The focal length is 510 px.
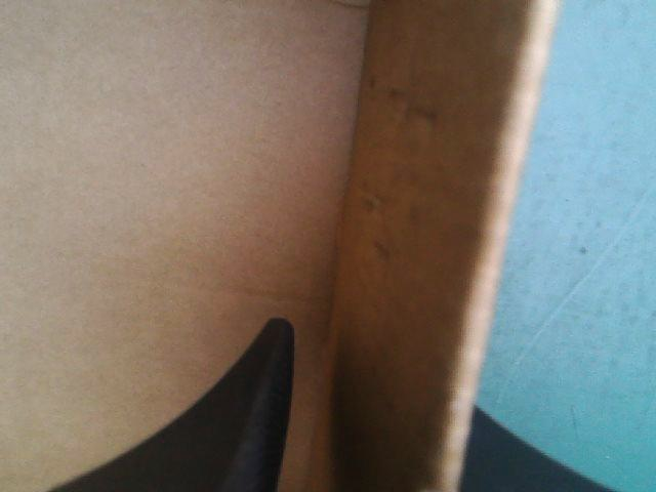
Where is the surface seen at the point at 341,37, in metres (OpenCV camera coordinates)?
(0.004, -0.052, 0.144)

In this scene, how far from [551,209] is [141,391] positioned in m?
0.137

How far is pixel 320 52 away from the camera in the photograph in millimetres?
144

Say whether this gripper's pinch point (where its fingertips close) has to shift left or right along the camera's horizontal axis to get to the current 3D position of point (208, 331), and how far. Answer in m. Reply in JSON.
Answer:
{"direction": "left", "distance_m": 0.038}

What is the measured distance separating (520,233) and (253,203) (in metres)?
0.081

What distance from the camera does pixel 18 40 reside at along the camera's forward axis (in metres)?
0.142

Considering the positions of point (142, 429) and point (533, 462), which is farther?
point (142, 429)

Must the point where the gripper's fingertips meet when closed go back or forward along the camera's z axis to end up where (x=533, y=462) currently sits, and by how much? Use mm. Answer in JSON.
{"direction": "back", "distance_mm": 56}

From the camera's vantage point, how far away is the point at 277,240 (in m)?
0.152

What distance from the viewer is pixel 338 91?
0.478ft

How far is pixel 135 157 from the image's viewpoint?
0.484 feet

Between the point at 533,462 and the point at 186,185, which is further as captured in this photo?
the point at 186,185

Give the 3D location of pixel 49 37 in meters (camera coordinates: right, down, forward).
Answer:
(-0.077, -0.051, 0.142)

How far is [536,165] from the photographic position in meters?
0.151

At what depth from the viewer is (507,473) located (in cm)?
6.4

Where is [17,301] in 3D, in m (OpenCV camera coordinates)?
(-0.092, 0.024, 0.153)

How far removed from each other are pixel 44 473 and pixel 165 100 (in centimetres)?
12.3

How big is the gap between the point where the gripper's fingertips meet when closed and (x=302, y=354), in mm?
37

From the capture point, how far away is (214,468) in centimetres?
6.3

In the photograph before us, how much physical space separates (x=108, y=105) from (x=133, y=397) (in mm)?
89

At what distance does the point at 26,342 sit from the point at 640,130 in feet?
0.635

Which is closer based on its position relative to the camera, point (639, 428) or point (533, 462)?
point (533, 462)

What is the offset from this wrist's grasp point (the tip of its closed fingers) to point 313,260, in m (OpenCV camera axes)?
(-0.006, -0.020, 0.031)

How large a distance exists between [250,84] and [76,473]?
0.435 ft

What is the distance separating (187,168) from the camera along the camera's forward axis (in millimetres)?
148
